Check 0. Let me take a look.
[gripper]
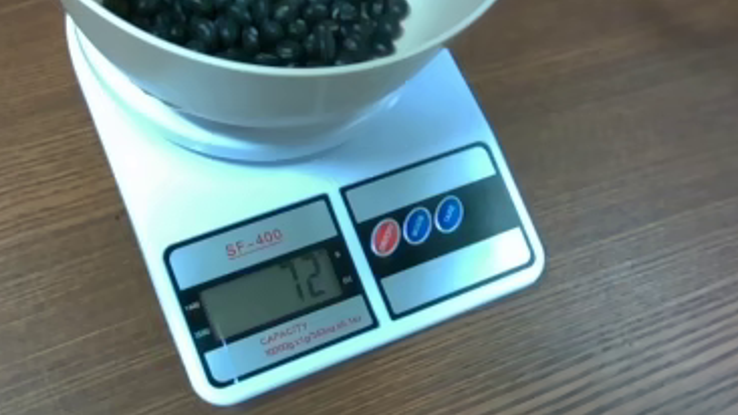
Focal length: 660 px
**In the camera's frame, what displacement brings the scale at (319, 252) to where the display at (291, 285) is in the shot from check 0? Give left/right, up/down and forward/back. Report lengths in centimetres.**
1.1cm to the left / 1.2cm down / 0.4cm back

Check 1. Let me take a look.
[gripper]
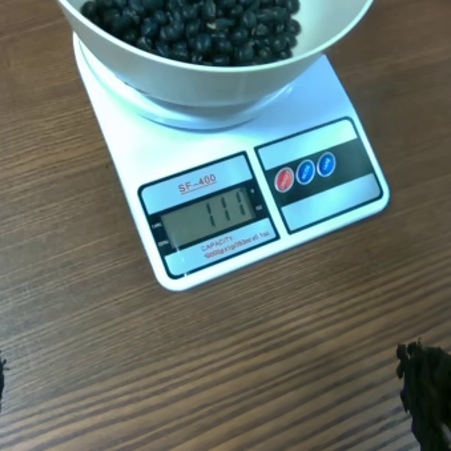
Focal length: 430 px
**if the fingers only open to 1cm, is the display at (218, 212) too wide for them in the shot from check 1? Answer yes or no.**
yes

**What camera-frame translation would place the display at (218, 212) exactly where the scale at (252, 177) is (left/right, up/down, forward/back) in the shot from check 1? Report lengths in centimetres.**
1.9cm to the right / 2.0cm up / 0.6cm forward

